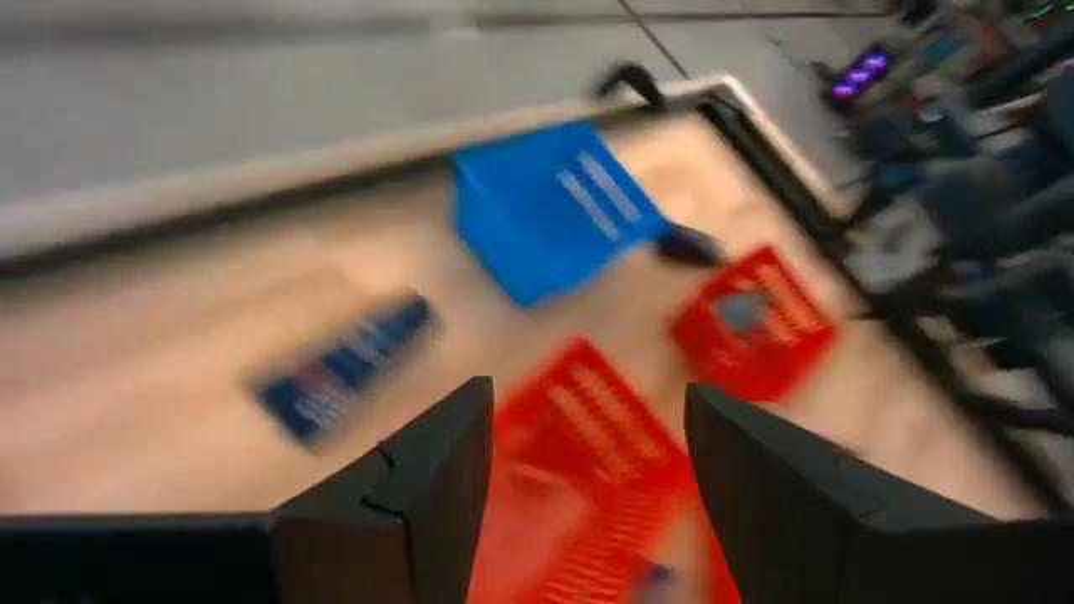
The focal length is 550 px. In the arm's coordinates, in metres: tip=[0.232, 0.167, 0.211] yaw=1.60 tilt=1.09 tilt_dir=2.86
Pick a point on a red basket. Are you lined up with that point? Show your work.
Red basket: pixel (784, 354)
Going straight down, the gripper lands at: (342, 581)
Gap right in the picture ≈ 0.337 m
Gap up in the picture ≈ 0.209 m
Picture right, in the arm's axes = (cos(yaw), sin(yaw)) = (cos(1.60), sin(1.60)) = (-0.029, 1.000)
Picture up, in the arm's axes = (-sin(yaw), cos(yaw)) = (-1.000, -0.029)
Move = gap right × picture right + gap up × picture up = 0.337 × (-0.029, 1.000) + 0.209 × (-1.000, -0.029) = (-0.219, 0.331) m
Target = tip + move = (0.232, 0.167) + (-0.219, 0.331) = (0.013, 0.498) m
Distance to move = √((-0.219)² + 0.331²) = 0.397 m
Lined up (within 0.02 m)? 0.397 ≥ 0.02, so no
